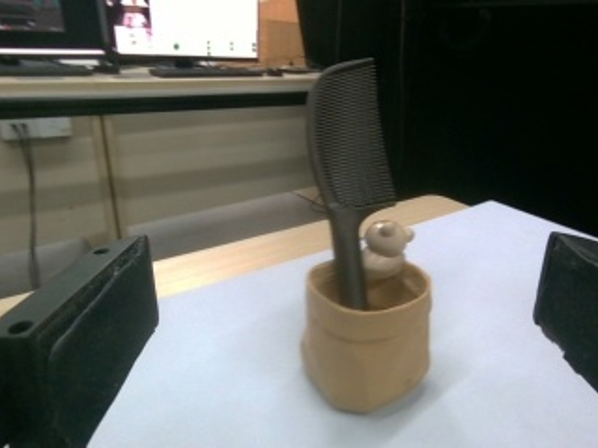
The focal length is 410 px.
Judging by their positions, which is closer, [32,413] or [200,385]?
[32,413]

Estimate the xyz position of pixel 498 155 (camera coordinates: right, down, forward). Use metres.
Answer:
(0.520, -0.178, 1.047)

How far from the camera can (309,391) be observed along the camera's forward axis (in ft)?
0.853

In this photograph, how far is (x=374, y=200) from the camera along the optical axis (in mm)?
259

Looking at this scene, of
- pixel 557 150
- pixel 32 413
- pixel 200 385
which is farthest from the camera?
pixel 557 150

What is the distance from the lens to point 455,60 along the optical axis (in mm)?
1132

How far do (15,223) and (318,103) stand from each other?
1.246m

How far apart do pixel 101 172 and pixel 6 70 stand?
444 mm

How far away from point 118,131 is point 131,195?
0.219 metres

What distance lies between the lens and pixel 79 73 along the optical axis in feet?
4.333

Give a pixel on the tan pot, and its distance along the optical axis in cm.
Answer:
[367,351], 22.1 cm

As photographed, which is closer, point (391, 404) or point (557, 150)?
point (391, 404)

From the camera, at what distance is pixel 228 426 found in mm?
232

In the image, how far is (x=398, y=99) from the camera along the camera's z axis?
4.291ft

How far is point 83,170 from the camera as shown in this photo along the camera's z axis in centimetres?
124.2

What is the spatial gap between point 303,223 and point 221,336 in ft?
5.887

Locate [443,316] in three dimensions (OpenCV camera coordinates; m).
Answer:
(0.122, 0.078, 0.339)

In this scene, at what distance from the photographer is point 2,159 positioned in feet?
3.590
